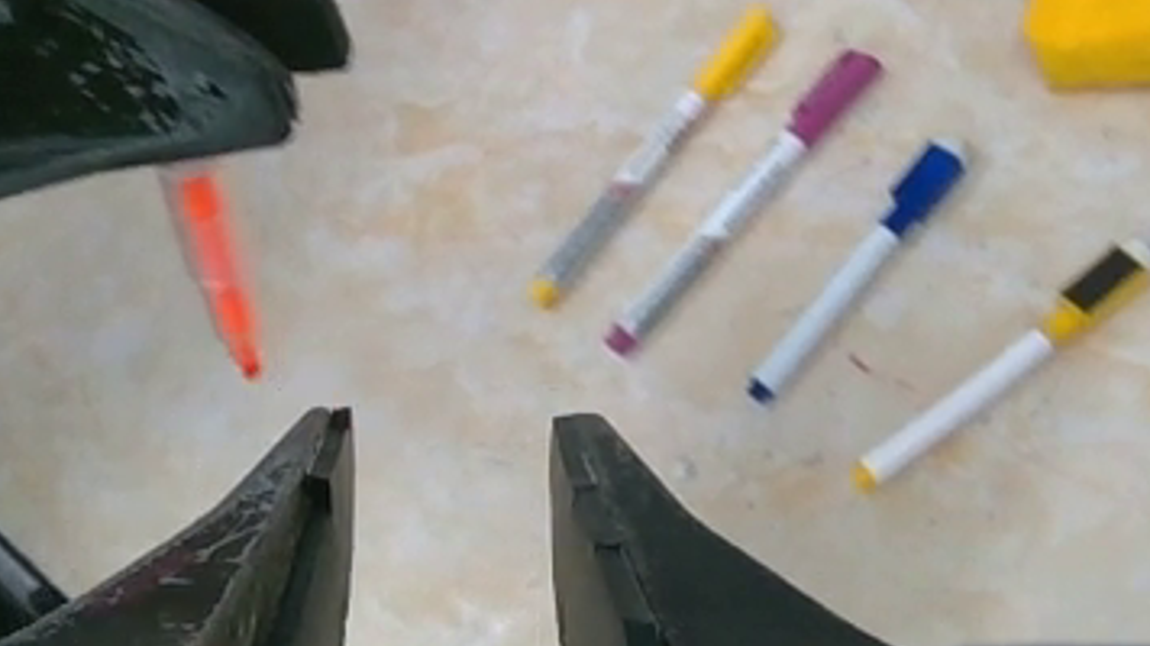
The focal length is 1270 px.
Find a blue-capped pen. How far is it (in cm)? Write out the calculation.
Location: (928, 179)
Endpoints: (750, 395), (956, 146)
Size in pixels = √((956 - 750)² + (395 - 146)²) = 323 px
Physical size ≈ 10.7 cm
Distance = focal length × physical size / size in pixels = 1270 × 10.7 / 323 = 42.1 cm
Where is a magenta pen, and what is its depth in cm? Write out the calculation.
Location: (857, 69)
Endpoints: (616, 349), (865, 57)
Size in pixels = √((865 - 616)² + (349 - 57)²) = 384 px
Physical size ≈ 13.7 cm
Distance = focal length × physical size / size in pixels = 1270 × 13.7 / 384 = 45.3 cm
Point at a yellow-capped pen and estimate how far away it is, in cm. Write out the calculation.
Location: (757, 33)
Endpoints: (537, 297), (771, 17)
Size in pixels = √((771 - 537)² + (297 - 17)²) = 365 px
Physical size ≈ 13.9 cm
Distance = focal length × physical size / size in pixels = 1270 × 13.9 / 365 = 48.4 cm
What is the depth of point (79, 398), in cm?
55.9
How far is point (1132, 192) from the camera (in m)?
0.397
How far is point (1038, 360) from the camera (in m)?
0.381
